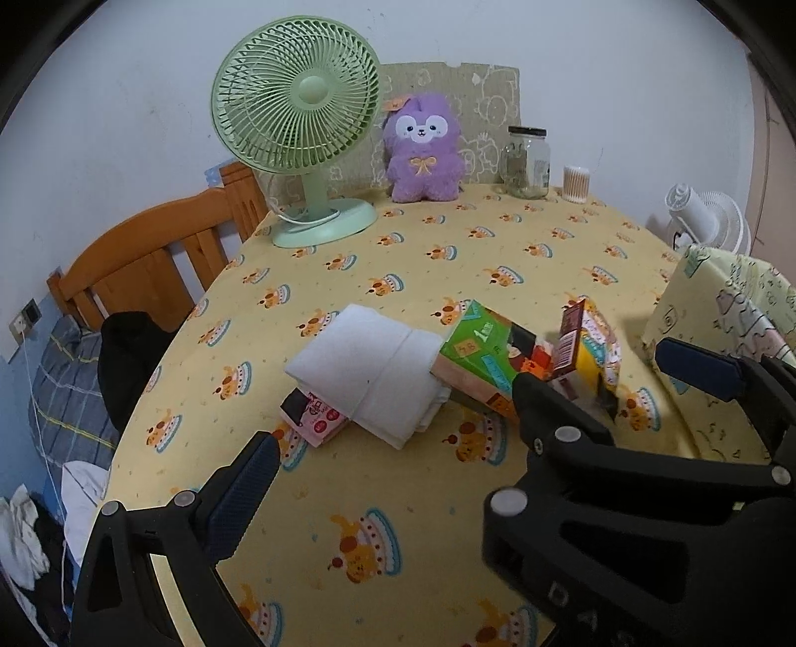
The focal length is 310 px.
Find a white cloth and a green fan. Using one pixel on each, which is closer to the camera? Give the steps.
White cloth: at (368, 365), depth ≈ 17.6 cm
Green fan: at (261, 113), depth ≈ 23.0 cm
Comparison: 17.6 < 23.0
Closer: white cloth
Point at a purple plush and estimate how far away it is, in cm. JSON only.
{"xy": [421, 136], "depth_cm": 42.9}
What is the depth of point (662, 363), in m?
0.117
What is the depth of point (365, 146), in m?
0.510
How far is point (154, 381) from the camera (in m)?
0.225
